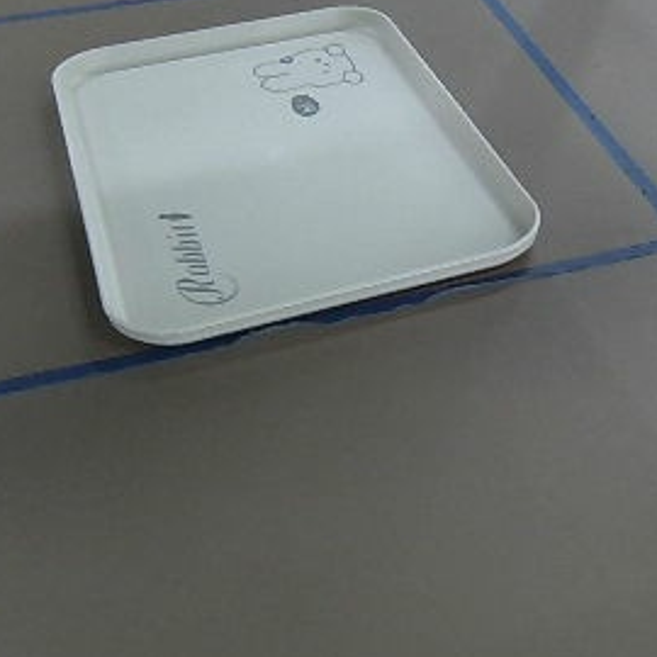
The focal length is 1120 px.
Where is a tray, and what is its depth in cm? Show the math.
Pixel: (276, 169)
Edge pixels: (80, 209), (470, 122)
Apparent size = sqrt((470 - 80)^2 + (209 - 122)^2) = 400 px
Real size: about 22.4 cm
Distance from the camera = focal length * real size / apparent size = 1120 * 22.4 / 400 = 62.7 cm
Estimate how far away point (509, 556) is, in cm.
42.7
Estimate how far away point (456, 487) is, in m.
0.453
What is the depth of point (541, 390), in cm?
49.6
